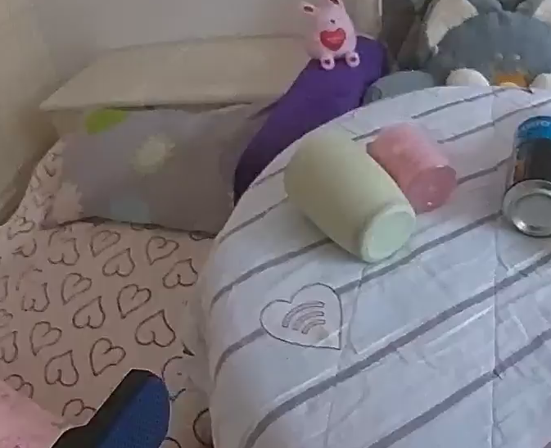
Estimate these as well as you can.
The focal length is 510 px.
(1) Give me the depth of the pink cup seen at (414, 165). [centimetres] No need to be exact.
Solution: 43 centimeters
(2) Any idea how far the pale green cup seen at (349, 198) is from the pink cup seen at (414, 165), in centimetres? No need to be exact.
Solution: 8 centimeters
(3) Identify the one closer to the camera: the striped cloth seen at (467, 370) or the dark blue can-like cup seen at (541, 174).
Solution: the striped cloth
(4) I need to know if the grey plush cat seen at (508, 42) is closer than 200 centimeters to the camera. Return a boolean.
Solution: true
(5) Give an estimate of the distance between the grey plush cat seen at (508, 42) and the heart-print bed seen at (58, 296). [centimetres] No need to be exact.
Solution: 116 centimeters
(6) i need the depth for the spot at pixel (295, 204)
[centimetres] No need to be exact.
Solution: 45 centimeters
